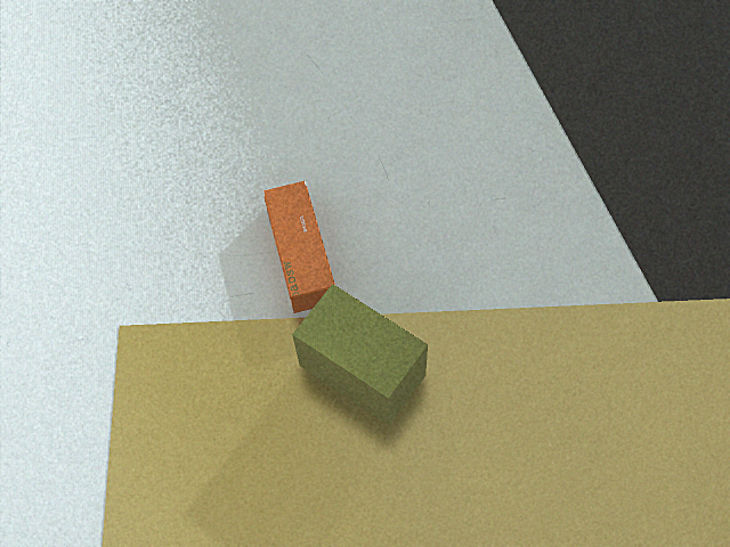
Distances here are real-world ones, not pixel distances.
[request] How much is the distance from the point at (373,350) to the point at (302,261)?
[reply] Approx. 9 cm.
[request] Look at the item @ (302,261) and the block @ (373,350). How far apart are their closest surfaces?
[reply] Approx. 1 cm.
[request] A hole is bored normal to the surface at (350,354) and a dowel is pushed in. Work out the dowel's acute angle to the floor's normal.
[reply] Approx. 0°.
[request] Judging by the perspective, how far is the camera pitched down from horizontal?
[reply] Approx. 63°.
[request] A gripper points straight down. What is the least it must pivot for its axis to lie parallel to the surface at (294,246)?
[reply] Approx. 90°.
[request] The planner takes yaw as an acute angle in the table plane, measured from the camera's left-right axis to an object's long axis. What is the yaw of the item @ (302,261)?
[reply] Approx. 75°.
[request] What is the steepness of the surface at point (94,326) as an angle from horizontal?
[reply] Approx. 0°.
